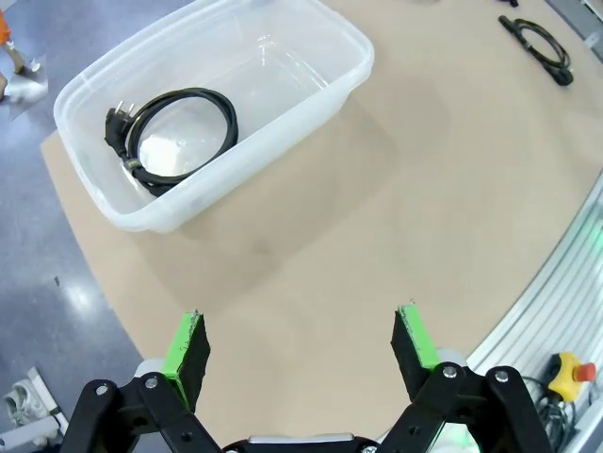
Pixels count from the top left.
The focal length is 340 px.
<question>As seen in the photo, which lies farther from the camera: the spot at (x=107, y=82) or the spot at (x=389, y=57)?
(1) the spot at (x=107, y=82)
(2) the spot at (x=389, y=57)</question>
<answer>2</answer>
<question>Estimate how far from the lens the spot at (x=203, y=270) is.
(1) 38 cm
(2) 57 cm
(3) 25 cm</question>
<answer>1</answer>
<question>Length of the straight line joining the spot at (x=203, y=270) and the spot at (x=94, y=242)?
(1) 4 cm
(2) 29 cm
(3) 8 cm
(4) 15 cm</question>
<answer>4</answer>
<question>farther from camera: the spot at (x=94, y=242) than the spot at (x=130, y=357)?
(1) No
(2) Yes</question>
<answer>1</answer>
<question>Determine whether the spot at (x=276, y=12) is positioned at a distance of less than 20 cm from the camera.
(1) No
(2) Yes</question>
<answer>1</answer>
